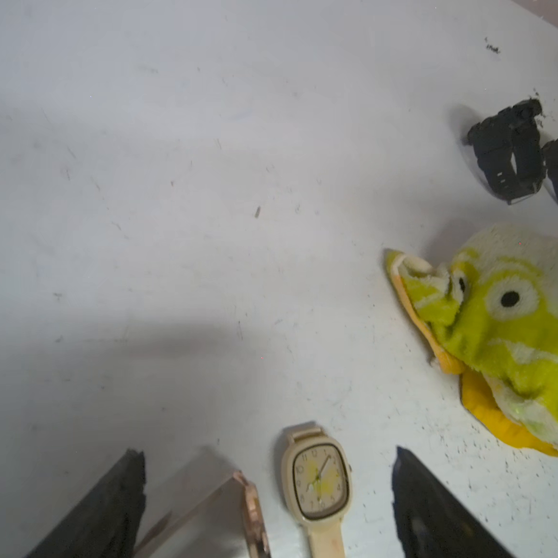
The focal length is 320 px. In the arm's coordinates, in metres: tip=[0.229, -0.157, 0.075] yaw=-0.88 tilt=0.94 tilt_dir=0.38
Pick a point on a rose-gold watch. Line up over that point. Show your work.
Rose-gold watch: at (252, 524)
Spot straight below the gripper: (212, 453)
Error right in the image ~ 0.008 m
Error up in the image ~ -0.021 m
Image right, in the arm's axes = (cos(yaw), sin(yaw)) = (cos(-0.88), sin(-0.88)) = (0.637, -0.771)
Image up, in the arm's axes = (-sin(yaw), cos(yaw)) = (0.771, 0.637)
Move = error right * image right + error up * image up = 0.008 * (0.637, -0.771) + (-0.021) * (0.771, 0.637) = (-0.011, -0.020) m
Target = tip + move = (0.229, -0.157) + (-0.011, -0.020) = (0.218, -0.177) m
Length of the move = sqrt((-0.011)**2 + (-0.020)**2) = 0.023 m
Lined up to begin with (within 0.02 m)? 0.023 >= 0.02, so no
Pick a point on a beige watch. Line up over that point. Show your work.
Beige watch: at (316, 487)
Spot straight below the gripper: (212, 453)
Error right in the image ~ 0.048 m
Error up in the image ~ -0.014 m
Image right, in the arm's axes = (cos(yaw), sin(yaw)) = (cos(-0.88), sin(-0.88)) = (0.637, -0.771)
Image up, in the arm's axes = (-sin(yaw), cos(yaw)) = (0.771, 0.637)
Move = error right * image right + error up * image up = 0.048 * (0.637, -0.771) + (-0.014) * (0.771, 0.637) = (0.020, -0.046) m
Target = tip + move = (0.229, -0.157) + (0.020, -0.046) = (0.249, -0.203) m
Length of the move = sqrt(0.020**2 + (-0.046)**2) = 0.050 m
Lined up to begin with (within 0.02 m)? 0.050 >= 0.02, so no
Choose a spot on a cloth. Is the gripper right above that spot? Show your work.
Cloth: at (544, 359)
Spot straight below the gripper: (212, 453)
Error right in the image ~ 0.150 m
Error up in the image ~ 0.039 m
Image right, in the arm's axes = (cos(yaw), sin(yaw)) = (cos(-0.88), sin(-0.88)) = (0.637, -0.771)
Image up, in the arm's axes = (-sin(yaw), cos(yaw)) = (0.771, 0.637)
Move = error right * image right + error up * image up = 0.150 * (0.637, -0.771) + 0.039 * (0.771, 0.637) = (0.126, -0.091) m
Target = tip + move = (0.229, -0.157) + (0.126, -0.091) = (0.355, -0.248) m
Length of the move = sqrt(0.126**2 + (-0.091)**2) = 0.155 m
Lined up (within 0.02 m)? 0.155 >= 0.02, so no
